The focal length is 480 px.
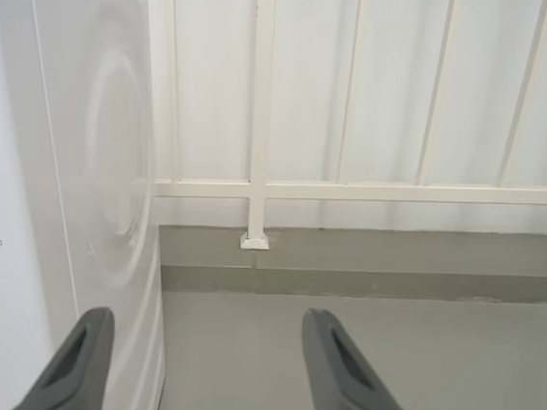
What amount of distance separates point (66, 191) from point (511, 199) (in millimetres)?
1259

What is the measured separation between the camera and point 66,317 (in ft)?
1.080

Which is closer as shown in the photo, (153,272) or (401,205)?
(153,272)

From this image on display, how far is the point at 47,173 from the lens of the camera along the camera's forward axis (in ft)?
0.993

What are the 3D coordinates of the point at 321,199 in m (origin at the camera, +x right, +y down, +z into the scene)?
(0.133, -0.011, 1.450)

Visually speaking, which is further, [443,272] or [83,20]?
[443,272]

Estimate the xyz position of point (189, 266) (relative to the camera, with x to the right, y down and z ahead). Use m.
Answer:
(-0.216, 0.155, 1.188)

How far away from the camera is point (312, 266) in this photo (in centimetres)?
122.2

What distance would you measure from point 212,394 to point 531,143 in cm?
109.9

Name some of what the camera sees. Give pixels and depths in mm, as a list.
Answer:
- white railing (444,187): 1318 mm

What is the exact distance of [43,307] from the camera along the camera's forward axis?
0.296 meters

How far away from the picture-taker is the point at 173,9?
3.953ft

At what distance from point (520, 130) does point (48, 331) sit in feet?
4.095

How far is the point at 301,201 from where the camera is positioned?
1.447 meters

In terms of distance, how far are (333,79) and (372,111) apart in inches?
5.18

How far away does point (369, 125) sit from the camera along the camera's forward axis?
4.440 ft

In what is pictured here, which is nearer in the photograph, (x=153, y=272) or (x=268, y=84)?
(x=153, y=272)

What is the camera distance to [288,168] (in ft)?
4.501
